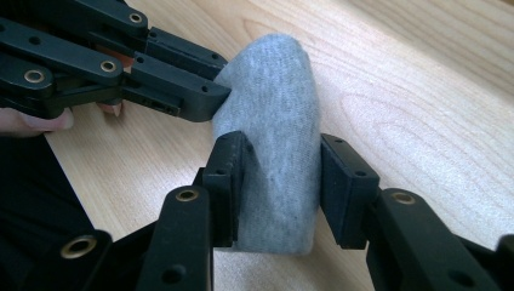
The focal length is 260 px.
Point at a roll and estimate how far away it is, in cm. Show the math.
Location: (275, 109)
Edges: (266, 35), (266, 252)
Apparent size = 252 − 35 = 217 px
True size ≈ 7.1 cm
Depth = focal length × true size / apparent size = 260 × 7.1 / 217 = 8.5 cm
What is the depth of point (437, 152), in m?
0.11
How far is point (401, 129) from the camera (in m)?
0.12
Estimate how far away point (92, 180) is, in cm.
14.7
